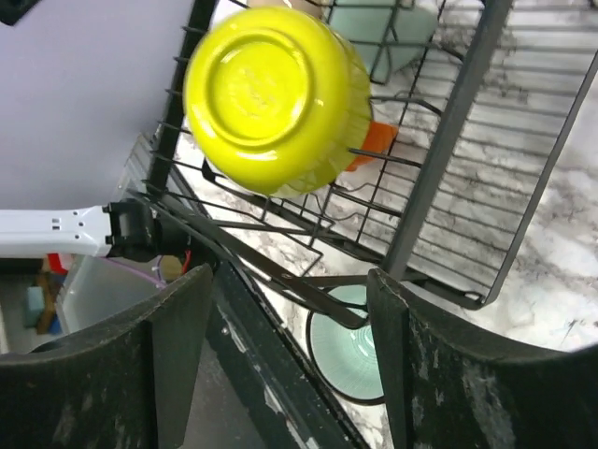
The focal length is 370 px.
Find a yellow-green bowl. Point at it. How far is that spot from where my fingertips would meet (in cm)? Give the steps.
Where the fingertips would meet: pixel (287, 275), depth ≈ 14.9 cm
Yellow-green bowl: pixel (277, 89), depth ≈ 18.9 cm
Forward = object depth − fingertip depth = 18.9 − 14.9 = 4.0 cm
Right of the fingertips ≈ -0.7 cm
Down from the fingertips ≈ -9.1 cm
Total distance = √(forward² + right² + down²) = √(4.0² + (-0.7)² + (-9.1)²) = 10.0 cm
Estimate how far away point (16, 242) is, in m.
0.455
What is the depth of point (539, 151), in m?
0.332
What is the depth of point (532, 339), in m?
0.326
